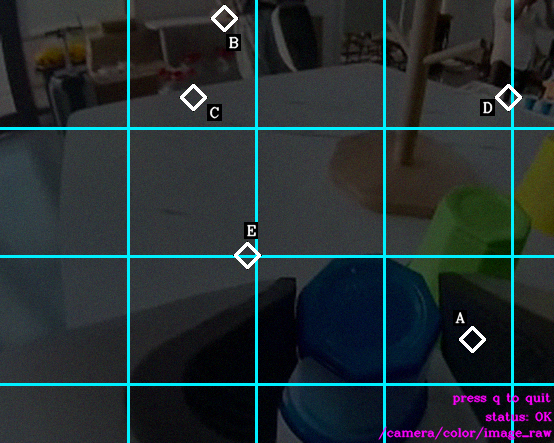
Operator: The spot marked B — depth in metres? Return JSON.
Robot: {"estimate_m": 1.72}
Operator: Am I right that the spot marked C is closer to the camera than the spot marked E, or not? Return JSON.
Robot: {"estimate": false}
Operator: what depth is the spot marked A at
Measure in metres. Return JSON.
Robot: {"estimate_m": 0.08}
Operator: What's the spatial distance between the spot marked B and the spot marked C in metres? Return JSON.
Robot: {"estimate_m": 1.71}
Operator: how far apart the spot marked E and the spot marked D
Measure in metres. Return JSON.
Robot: {"estimate_m": 1.72}
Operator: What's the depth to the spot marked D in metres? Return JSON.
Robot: {"estimate_m": 1.16}
